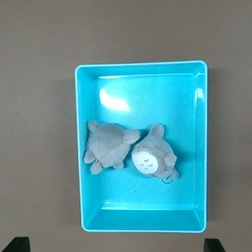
Side to side, the width of the pale-faced toy at (x=154, y=161) is about 8.3 cm.
The pale-faced toy at (x=154, y=161) and the rounder toy at (x=108, y=145) sit about 9.7 cm from each other.
